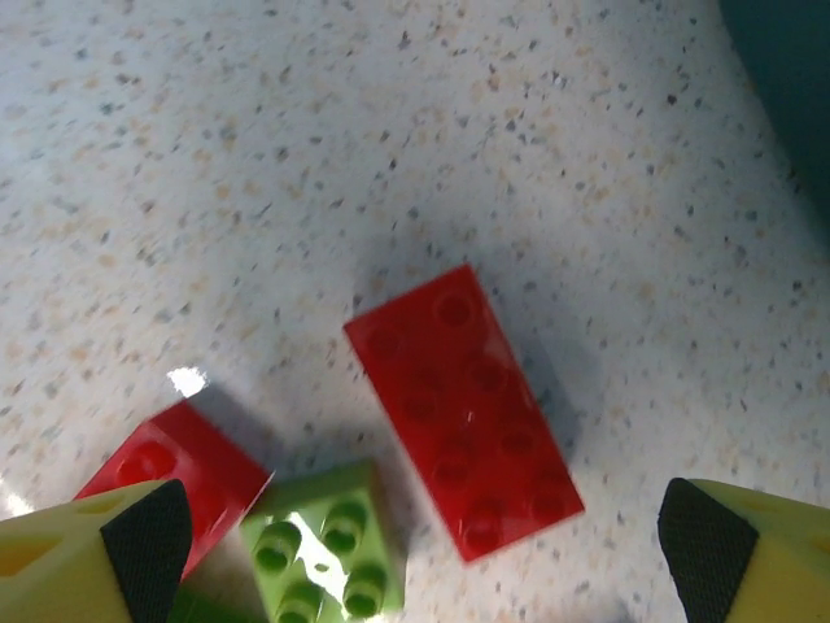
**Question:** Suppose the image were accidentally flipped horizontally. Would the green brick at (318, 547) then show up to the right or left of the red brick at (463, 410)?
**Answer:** right

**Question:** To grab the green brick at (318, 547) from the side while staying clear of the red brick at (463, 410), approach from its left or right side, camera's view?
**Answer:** left

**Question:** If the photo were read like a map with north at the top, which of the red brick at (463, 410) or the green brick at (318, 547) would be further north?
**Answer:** the red brick

